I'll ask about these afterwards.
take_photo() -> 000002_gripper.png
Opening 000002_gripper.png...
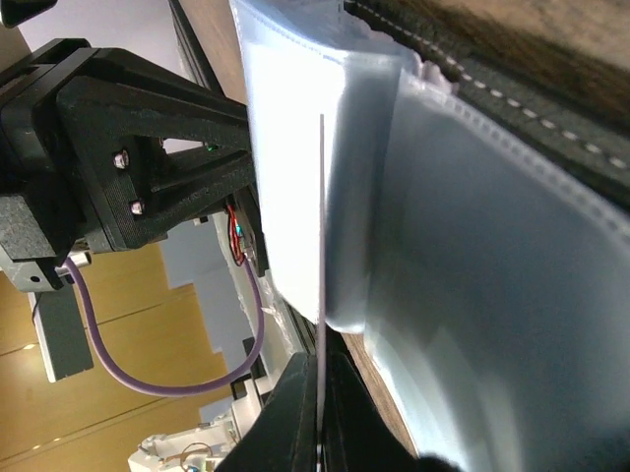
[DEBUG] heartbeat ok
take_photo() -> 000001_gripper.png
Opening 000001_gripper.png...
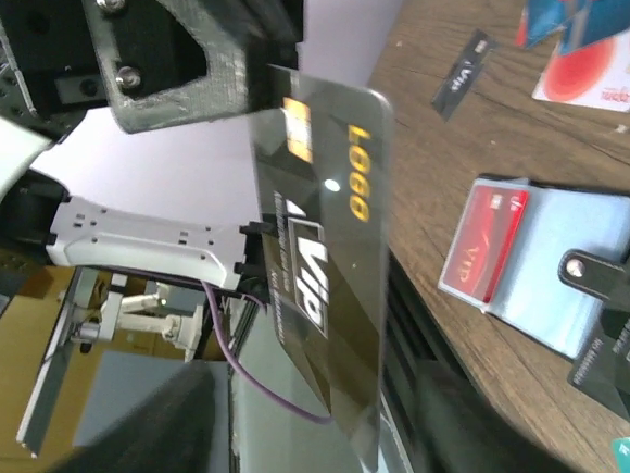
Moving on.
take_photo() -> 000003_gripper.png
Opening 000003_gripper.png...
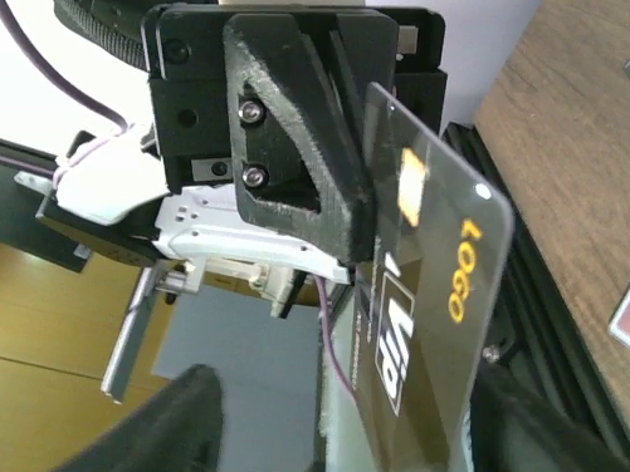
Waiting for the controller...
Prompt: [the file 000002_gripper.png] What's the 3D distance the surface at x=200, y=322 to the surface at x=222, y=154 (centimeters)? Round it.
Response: 353

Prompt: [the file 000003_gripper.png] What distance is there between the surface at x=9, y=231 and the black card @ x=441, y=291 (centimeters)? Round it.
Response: 91

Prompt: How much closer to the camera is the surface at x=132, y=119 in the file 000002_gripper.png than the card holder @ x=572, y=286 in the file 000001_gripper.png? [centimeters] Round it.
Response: 11

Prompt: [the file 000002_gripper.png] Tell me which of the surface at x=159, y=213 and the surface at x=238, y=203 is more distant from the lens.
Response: surface at x=238, y=203

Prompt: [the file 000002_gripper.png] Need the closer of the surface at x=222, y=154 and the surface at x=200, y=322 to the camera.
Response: surface at x=222, y=154

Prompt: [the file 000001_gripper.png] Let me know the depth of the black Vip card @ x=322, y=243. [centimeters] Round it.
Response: 9

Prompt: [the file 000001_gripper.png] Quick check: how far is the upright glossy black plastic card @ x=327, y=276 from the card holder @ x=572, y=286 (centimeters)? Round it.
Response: 21

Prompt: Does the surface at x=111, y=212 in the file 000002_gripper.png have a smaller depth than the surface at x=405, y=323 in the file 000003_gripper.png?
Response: no

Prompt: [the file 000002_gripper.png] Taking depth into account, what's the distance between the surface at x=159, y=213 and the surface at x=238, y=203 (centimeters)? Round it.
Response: 16

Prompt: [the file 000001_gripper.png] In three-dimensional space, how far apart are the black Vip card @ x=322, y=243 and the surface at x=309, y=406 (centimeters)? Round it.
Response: 53

